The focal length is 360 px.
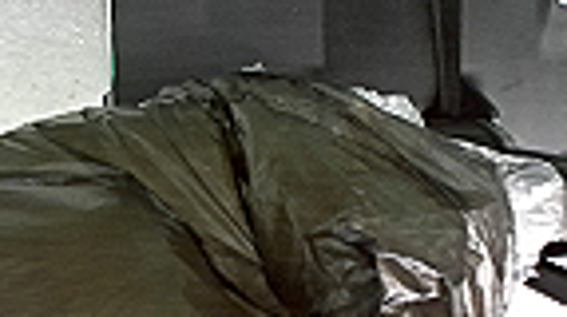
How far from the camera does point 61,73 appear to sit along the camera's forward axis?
23.42 inches

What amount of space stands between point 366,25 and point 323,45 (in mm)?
66

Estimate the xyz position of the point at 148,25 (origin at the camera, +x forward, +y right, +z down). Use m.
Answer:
(0.368, -0.140, -0.138)

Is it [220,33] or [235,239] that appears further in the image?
[220,33]

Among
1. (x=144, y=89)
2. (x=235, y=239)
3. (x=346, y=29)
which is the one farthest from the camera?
(x=346, y=29)

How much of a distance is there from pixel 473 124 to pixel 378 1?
0.199m

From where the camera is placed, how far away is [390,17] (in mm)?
475

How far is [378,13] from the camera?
47.0cm

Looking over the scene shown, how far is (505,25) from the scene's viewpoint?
19.52 inches

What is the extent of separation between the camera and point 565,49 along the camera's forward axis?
0.531 metres

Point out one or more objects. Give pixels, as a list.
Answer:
- olive-brown trash bag [350,176]

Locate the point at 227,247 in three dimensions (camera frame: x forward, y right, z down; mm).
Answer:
(115, -18, 29)

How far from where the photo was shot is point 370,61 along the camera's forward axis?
0.469 meters

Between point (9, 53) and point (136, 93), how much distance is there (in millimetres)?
377

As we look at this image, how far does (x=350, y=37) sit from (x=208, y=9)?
182mm

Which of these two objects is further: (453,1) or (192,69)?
(453,1)

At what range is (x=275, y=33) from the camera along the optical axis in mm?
414

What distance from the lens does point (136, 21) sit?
0.362 metres
